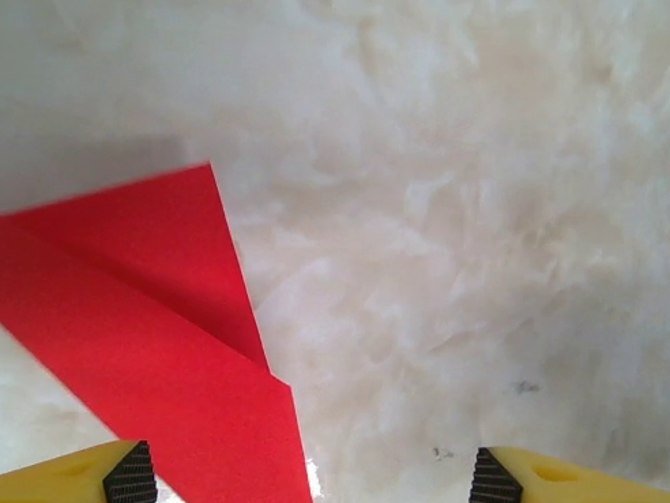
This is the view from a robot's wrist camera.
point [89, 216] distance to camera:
15.5 cm
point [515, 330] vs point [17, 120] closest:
Point [17, 120]
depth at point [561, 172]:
25.4 cm
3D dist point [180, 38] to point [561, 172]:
17.8 cm
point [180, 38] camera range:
16.8 cm
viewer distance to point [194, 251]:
17.0 cm
